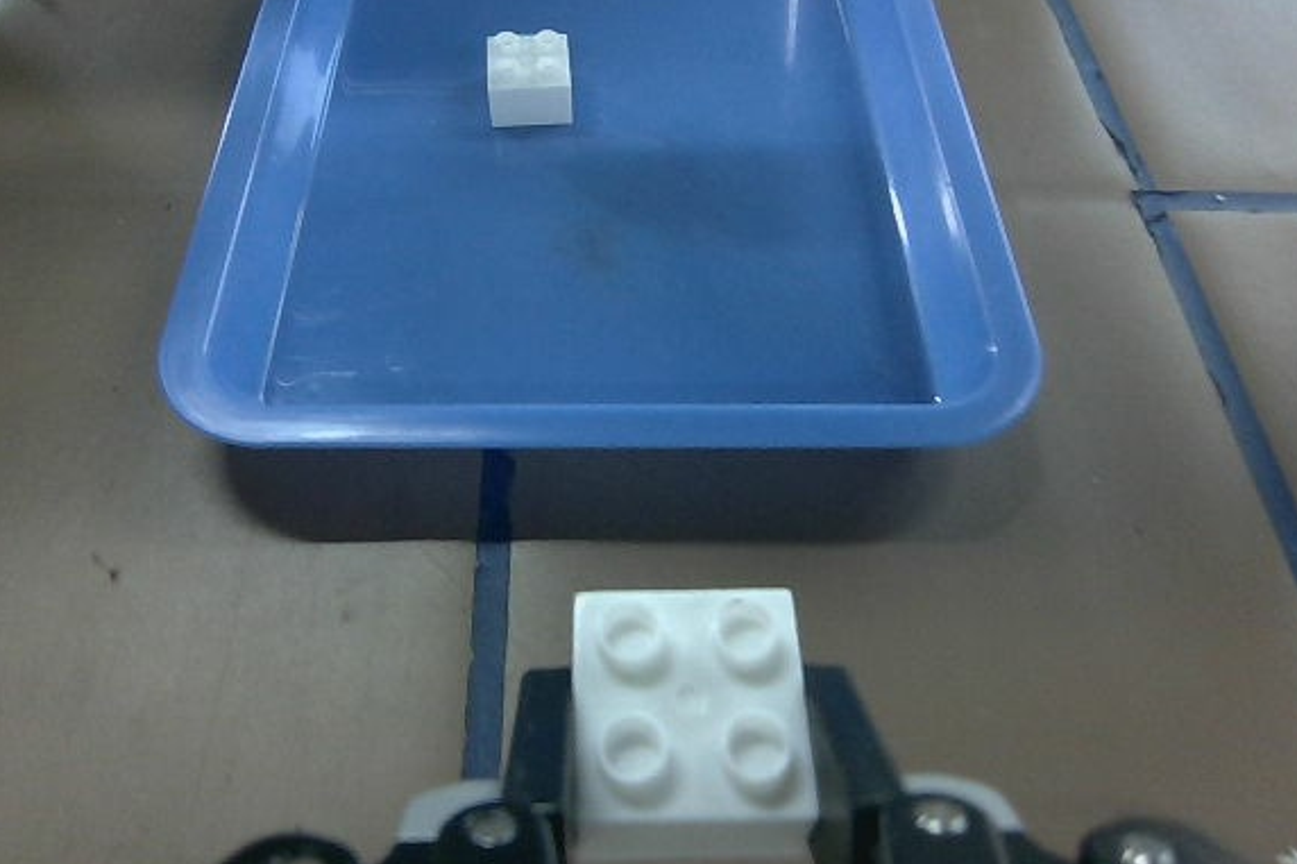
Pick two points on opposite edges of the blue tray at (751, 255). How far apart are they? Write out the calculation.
True size ≈ 26.2 cm
Opposite edges: (223, 140), (973, 140)
Apparent size = 973 − 223 = 750 px
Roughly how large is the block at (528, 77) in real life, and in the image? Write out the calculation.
True size ≈ 3.6 cm
Opposite edges: (527, 35), (531, 126)
Apparent size = √((531 − 527)² + (126 − 35)²) = 91 px
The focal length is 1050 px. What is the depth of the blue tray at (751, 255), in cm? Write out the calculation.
Depth = focal length × true size / apparent size = 1050 × 26.2 / 750 = 36.7 cm
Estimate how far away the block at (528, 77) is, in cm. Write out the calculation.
Depth = focal length × true size / apparent size = 1050 × 3.6 / 91 = 41.5 cm
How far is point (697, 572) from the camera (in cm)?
30.5
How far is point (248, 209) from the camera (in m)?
0.355
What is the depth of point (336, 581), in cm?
30.3
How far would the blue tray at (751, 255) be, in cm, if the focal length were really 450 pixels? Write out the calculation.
Depth = focal length × true size / apparent size = 450 × 26.2 / 750 = 15.7 cm
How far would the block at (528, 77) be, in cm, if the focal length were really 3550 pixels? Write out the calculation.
Depth = focal length × true size / apparent size = 3550 × 3.6 / 91 = 140.4 cm
